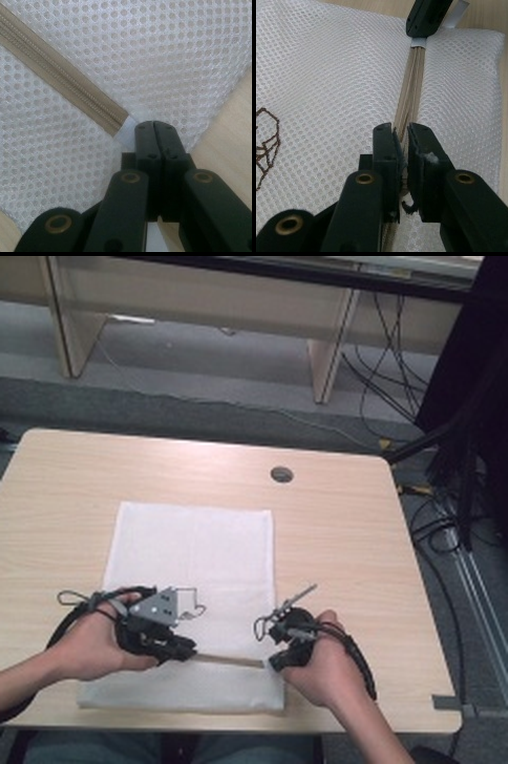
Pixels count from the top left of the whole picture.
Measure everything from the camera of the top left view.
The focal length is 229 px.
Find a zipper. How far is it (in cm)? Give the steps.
Position in the image: (46, 67)
Opposite edges: (34, 71), (53, 48)
Apparent size = sqrt((53 - 34)**2 + (71 - 48)**2) = 30 px
Actual size ~ 1.4 cm
Distance = focal length * actual size / apparent size = 229 * 1.4 / 30 = 10.7 cm
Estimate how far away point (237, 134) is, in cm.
11.1
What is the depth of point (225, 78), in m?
0.100
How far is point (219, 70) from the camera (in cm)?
9.3
